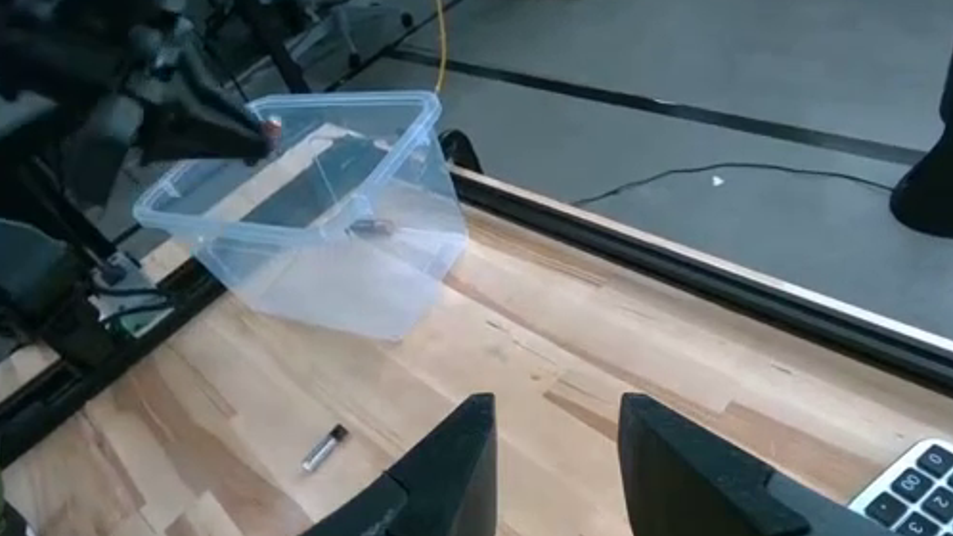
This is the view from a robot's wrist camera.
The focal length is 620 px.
Prompt: Is the black-and-copper Duracell battery located at <328, 445> inside 80 cm of the manipulator's finger tips? Yes or no?
Response: Yes

Prompt: Is the calculator inside 10 cm of the manipulator's finger tips? Yes or no?
Response: No

